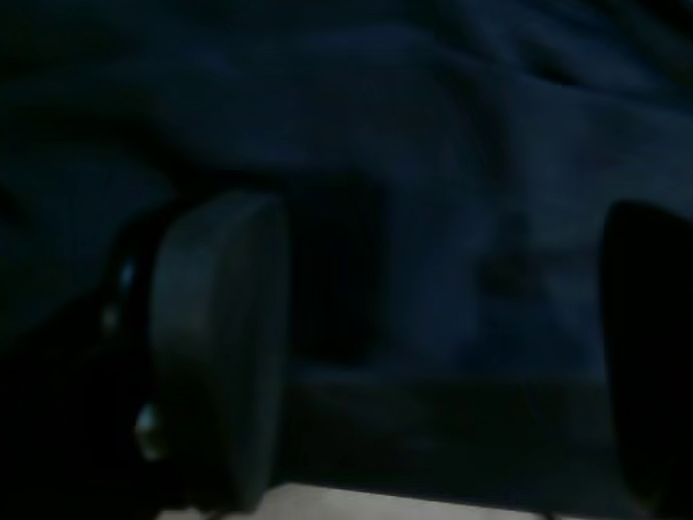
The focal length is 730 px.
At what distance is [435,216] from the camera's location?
173 mm

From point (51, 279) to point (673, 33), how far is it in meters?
0.15

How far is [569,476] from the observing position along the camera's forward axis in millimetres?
195

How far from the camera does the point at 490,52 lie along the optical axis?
0.16 m

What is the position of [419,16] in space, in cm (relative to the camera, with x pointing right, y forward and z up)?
(1.6, 16.1, 5.2)

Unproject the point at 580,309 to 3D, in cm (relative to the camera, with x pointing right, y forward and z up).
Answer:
(5.9, 17.8, -1.2)

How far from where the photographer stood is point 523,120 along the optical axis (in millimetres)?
166

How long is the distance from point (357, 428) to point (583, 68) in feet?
0.35

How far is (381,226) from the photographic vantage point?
0.575 feet

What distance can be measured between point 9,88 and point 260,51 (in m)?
0.05

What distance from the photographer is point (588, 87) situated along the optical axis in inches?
6.42

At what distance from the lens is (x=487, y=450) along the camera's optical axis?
0.634ft

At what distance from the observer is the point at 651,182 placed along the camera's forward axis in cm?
16.9

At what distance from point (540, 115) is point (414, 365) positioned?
6.9cm

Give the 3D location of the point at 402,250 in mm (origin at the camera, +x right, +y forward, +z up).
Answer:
(14, 177, 2)

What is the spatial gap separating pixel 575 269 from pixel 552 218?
0.047 feet

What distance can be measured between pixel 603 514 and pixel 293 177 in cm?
12.9

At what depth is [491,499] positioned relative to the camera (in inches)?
7.86
